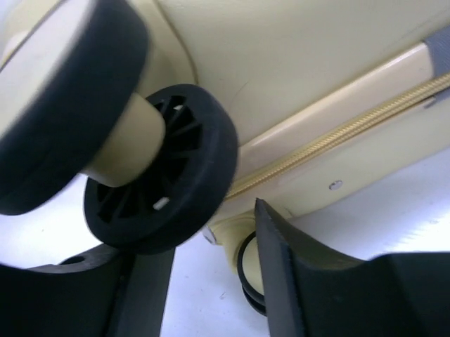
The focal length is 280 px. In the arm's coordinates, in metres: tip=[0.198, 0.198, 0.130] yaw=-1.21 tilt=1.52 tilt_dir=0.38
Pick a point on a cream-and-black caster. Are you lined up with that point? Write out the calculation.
Cream-and-black caster: pixel (157, 154)
Spot straight below the gripper: (279, 265)
Offset right in the image ≈ 0.010 m (measured parallel to the ground, though from here the point appears left of the landing spot)
Offset up in the image ≈ -0.013 m (measured parallel to the ground, though from here the point appears above the landing spot)
Image right, in the arm's axes = (cos(yaw), sin(yaw)) = (cos(-1.21), sin(-1.21)) = (0.353, -0.936)
Image up, in the arm's axes = (-sin(yaw), cos(yaw)) = (0.936, 0.353)
Move = offset right × image right + offset up × image up = 0.010 × (0.353, -0.936) + (-0.013) × (0.936, 0.353) = (-0.009, -0.014) m
Goal = tip + move = (0.198, 0.198) + (-0.009, -0.014) = (0.189, 0.184) m
Distance to move = √((-0.009)² + (-0.014)²) = 0.017 m
Lined up (within 0.02 m)? 0.017 < 0.02, so yes
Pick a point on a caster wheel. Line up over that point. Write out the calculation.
Caster wheel: pixel (148, 215)
Spot straight below the gripper: (279, 265)
Offset right in the image ≈ 0.009 m (measured parallel to the ground, though from here the point appears left of the landing spot)
Offset up in the image ≈ -0.035 m (measured parallel to the ground, though from here the point appears above the landing spot)
Image right, in the arm's axes = (cos(yaw), sin(yaw)) = (cos(-1.21), sin(-1.21)) = (0.353, -0.936)
Image up, in the arm's axes = (-sin(yaw), cos(yaw)) = (0.936, 0.353)
Move = offset right × image right + offset up × image up = 0.009 × (0.353, -0.936) + (-0.035) × (0.936, 0.353) = (-0.030, -0.021) m
Goal = tip + move = (0.198, 0.198) + (-0.030, -0.021) = (0.168, 0.177) m
Distance to move = √((-0.030)² + (-0.021)²) = 0.037 m
Lined up to begin with (within 0.02 m)? 0.037 ≥ 0.02, so no
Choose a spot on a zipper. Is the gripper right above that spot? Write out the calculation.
Zipper: pixel (424, 91)
Spot straight below the gripper: (279, 265)
Offset right in the image ≈ 0.110 m
Offset up in the image ≈ 0.031 m
Image right, in the arm's axes = (cos(yaw), sin(yaw)) = (cos(-1.21), sin(-1.21)) = (0.353, -0.936)
Image up, in the arm's axes = (-sin(yaw), cos(yaw)) = (0.936, 0.353)
Move = offset right × image right + offset up × image up = 0.110 × (0.353, -0.936) + 0.031 × (0.936, 0.353) = (0.068, -0.092) m
Goal = tip + move = (0.198, 0.198) + (0.068, -0.092) = (0.266, 0.106) m
Distance to move = √(0.068² + (-0.092)²) = 0.114 m
Lined up (within 0.02 m)? 0.114 ≥ 0.02, so no
